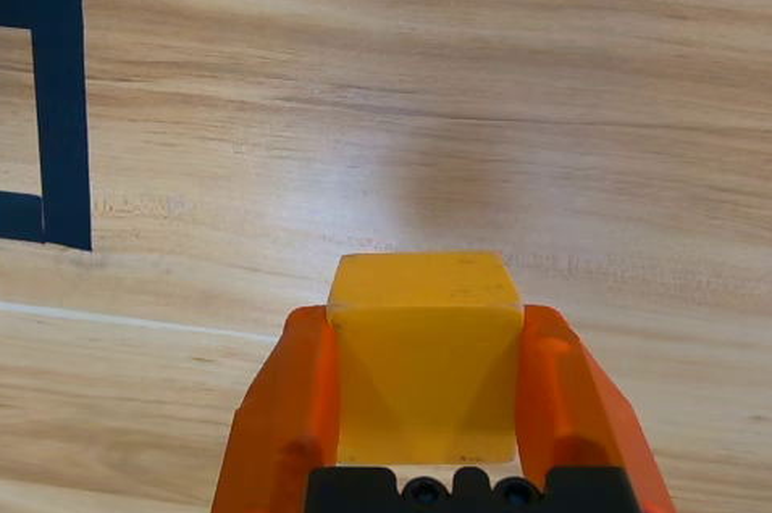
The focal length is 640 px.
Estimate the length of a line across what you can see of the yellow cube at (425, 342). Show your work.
Actual span ≈ 4.9 cm
Edges: (424, 254), (427, 462)
Apparent span = √((427 − 424)² + (462 − 254)²) = 208 px
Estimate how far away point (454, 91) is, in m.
0.228
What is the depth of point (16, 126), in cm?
24.3
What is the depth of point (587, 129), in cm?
22.9
